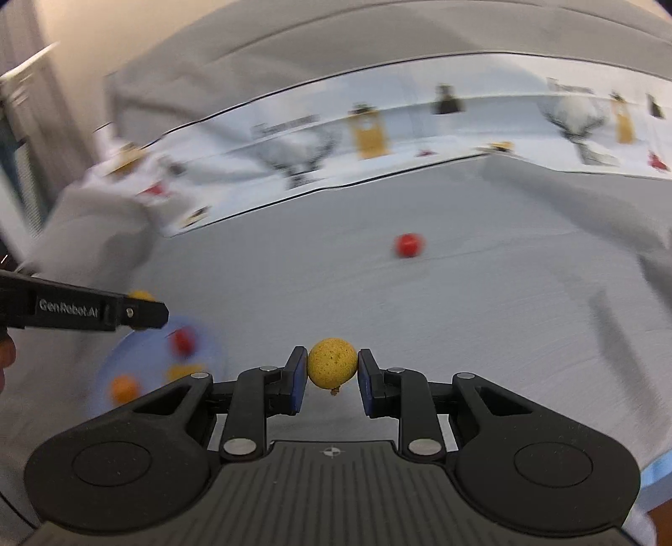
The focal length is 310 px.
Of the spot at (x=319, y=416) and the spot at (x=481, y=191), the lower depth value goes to the spot at (x=319, y=416).
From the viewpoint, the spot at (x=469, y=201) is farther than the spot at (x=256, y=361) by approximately 10.4 cm.
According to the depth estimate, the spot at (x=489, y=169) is 45.4 cm from the camera.
